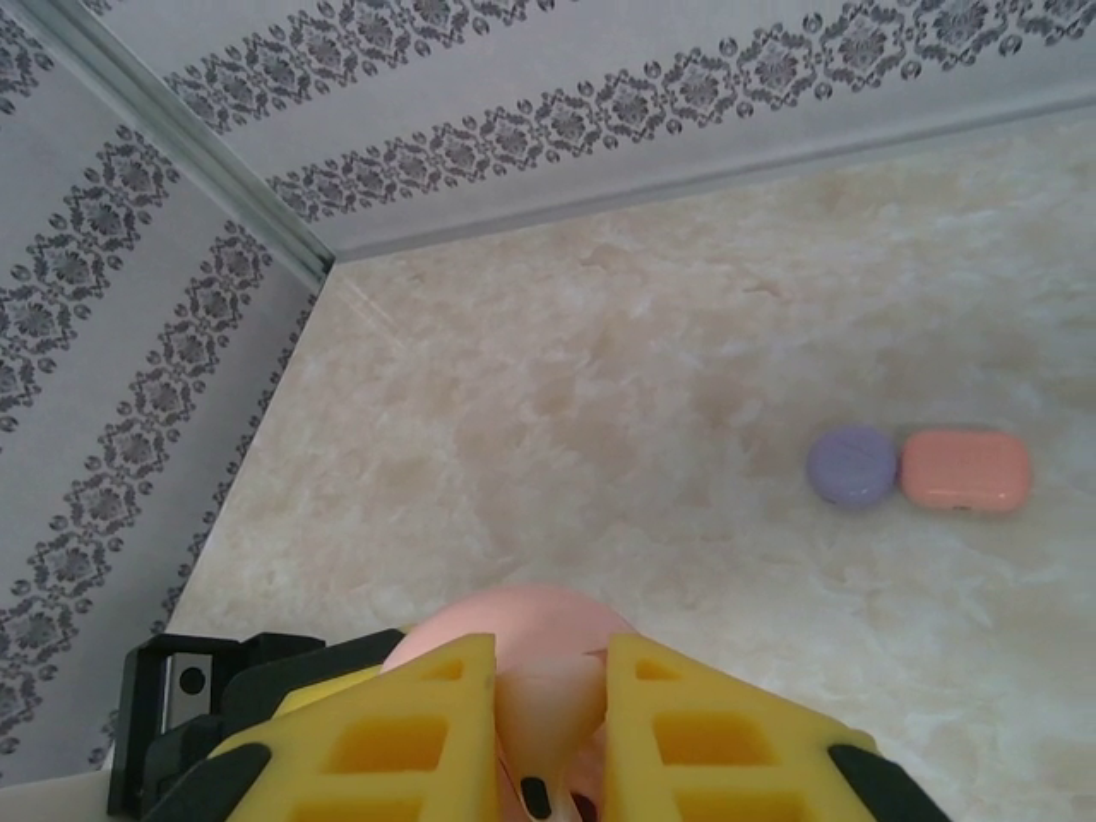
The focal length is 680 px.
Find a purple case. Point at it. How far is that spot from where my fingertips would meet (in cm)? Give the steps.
Where the fingertips would meet: at (552, 672), depth: about 9.3 cm
Purple case: at (851, 464), depth: about 38.5 cm
Forward = object depth - fingertip depth = 38.5 - 9.3 = 29.2 cm
Right of the fingertips: about 17.3 cm
Down from the fingertips: about -0.9 cm
Straight-line distance = sqrt(forward^2 + right^2 + down^2) = sqrt(29.2^2 + 17.3^2 + (-0.9)^2) = 34.0 cm
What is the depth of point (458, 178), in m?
0.69
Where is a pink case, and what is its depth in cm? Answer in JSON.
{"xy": [968, 468], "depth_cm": 35.5}
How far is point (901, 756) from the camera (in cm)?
32.4
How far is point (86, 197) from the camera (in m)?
0.63
